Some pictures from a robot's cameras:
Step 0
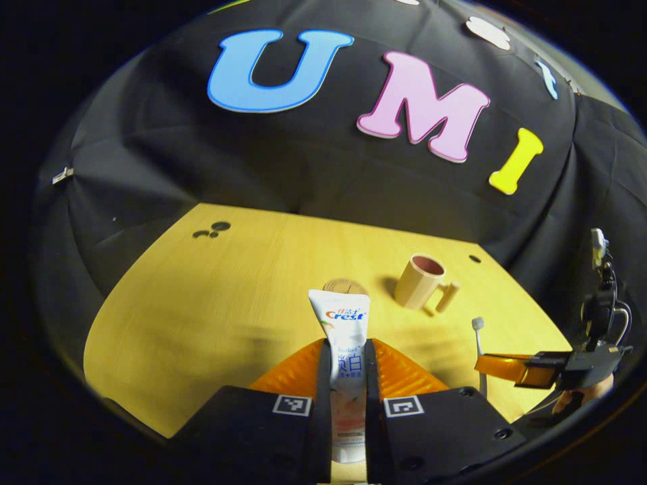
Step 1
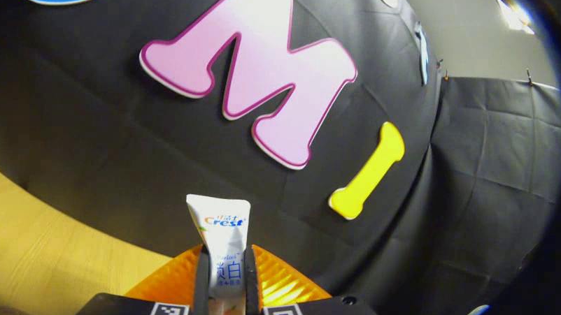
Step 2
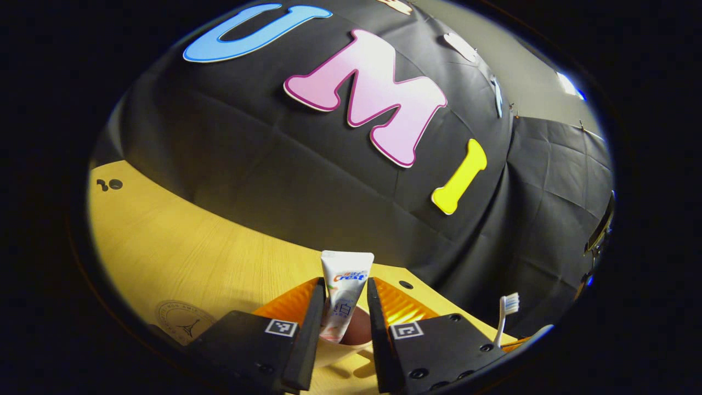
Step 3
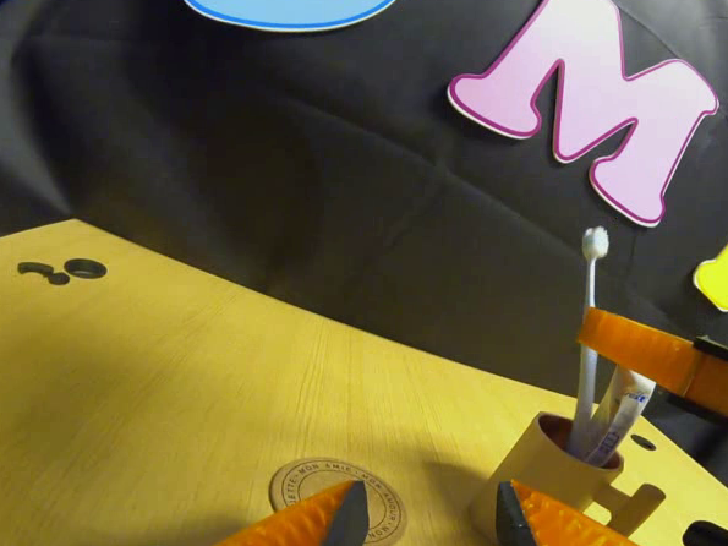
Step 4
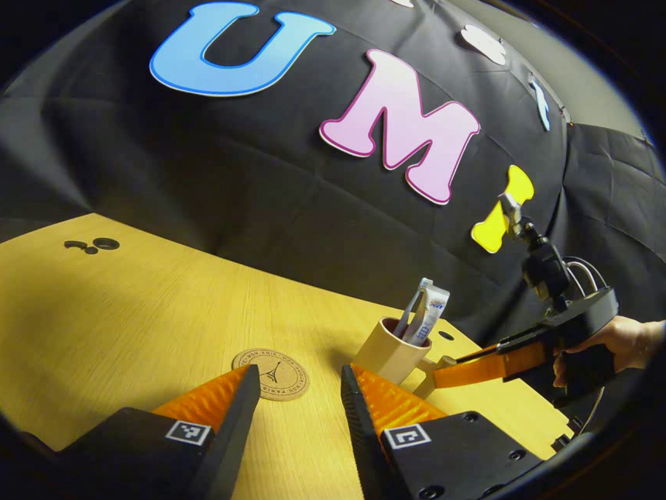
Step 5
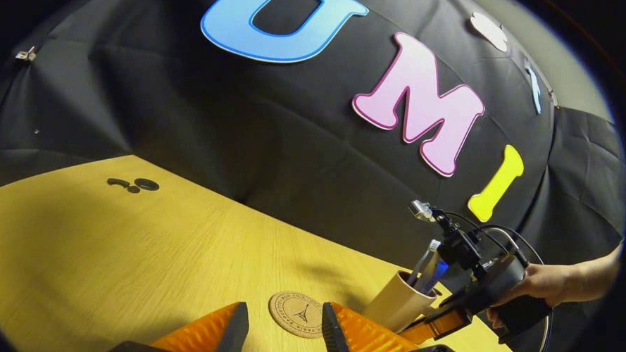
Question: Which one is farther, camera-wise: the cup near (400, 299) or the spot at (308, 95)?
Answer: the spot at (308, 95)

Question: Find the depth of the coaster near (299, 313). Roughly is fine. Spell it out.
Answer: two hundred twenty-eight millimetres

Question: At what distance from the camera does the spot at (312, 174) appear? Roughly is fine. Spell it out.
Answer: five hundred three millimetres

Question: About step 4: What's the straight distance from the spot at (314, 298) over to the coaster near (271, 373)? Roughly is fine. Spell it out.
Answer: two hundred seventy-three millimetres

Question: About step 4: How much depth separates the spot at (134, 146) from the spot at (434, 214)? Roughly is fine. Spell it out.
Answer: two hundred thirty-five millimetres

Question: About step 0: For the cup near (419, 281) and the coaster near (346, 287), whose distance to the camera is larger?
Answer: the coaster

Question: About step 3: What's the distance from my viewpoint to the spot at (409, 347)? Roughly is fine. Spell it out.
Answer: five hundred twenty-nine millimetres

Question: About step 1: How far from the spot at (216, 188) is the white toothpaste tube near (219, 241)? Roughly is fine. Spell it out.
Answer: two hundred forty-three millimetres

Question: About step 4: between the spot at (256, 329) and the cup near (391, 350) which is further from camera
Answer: the spot at (256, 329)

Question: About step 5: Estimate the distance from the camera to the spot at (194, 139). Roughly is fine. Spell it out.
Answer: four hundred forty-three millimetres

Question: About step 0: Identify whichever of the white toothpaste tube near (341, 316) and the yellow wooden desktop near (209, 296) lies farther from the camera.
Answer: the yellow wooden desktop

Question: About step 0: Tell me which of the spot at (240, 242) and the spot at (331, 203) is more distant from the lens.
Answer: the spot at (331, 203)

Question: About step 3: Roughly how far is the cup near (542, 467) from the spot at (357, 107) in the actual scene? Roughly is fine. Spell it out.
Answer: four hundred twelve millimetres

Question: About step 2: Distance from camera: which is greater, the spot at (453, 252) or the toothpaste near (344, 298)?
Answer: the spot at (453, 252)

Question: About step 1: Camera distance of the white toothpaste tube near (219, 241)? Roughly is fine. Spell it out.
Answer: one hundred twenty-nine millimetres

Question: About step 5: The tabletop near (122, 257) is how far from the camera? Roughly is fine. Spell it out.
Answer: one hundred sixty-three millimetres

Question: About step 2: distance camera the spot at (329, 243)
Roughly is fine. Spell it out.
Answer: four hundred fifty millimetres

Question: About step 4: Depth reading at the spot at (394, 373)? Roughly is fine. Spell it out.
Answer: two hundred fifty millimetres

